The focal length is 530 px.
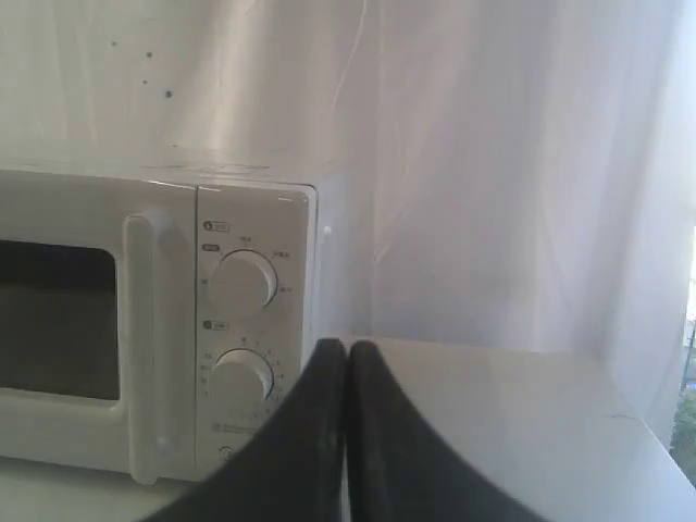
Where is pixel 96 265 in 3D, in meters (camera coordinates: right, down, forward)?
(-0.179, 0.020, 0.387)

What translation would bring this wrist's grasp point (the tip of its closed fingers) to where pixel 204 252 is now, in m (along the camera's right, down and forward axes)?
(-0.096, -0.022, 0.246)

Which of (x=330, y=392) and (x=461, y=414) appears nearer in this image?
(x=330, y=392)

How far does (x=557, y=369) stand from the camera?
69.0 centimetres

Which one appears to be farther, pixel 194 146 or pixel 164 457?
pixel 194 146

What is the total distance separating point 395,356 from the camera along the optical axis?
709 millimetres

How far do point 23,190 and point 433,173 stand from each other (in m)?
0.489

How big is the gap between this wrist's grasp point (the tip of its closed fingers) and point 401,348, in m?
0.635

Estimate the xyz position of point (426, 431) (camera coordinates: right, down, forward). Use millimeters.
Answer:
(12, 29, 82)

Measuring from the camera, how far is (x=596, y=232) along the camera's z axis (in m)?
0.709

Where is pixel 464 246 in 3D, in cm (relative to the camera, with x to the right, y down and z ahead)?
(16.3, 1.2, 74.0)

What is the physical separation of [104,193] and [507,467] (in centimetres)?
40.6

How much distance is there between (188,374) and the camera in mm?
392

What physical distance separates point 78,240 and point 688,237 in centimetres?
70.1

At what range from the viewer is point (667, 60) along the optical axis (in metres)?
0.640

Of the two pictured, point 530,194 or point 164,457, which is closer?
point 164,457

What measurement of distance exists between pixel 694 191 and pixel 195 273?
622mm

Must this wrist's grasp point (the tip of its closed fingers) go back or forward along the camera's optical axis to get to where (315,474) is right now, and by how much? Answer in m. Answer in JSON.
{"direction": "back", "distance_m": 0.052}

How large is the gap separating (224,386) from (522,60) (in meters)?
0.531

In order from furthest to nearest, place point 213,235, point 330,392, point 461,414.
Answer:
point 461,414 > point 213,235 > point 330,392

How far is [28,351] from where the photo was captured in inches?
16.73

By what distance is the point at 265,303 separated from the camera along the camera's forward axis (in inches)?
14.24

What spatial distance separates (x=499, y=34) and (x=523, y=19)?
0.104ft

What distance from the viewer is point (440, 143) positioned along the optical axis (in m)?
0.708

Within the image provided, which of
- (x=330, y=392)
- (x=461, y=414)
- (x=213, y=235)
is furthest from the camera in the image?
(x=461, y=414)

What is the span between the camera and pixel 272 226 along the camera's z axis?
0.358m

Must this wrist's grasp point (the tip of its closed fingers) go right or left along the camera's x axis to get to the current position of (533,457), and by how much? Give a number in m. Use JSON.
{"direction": "right", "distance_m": 0.174}
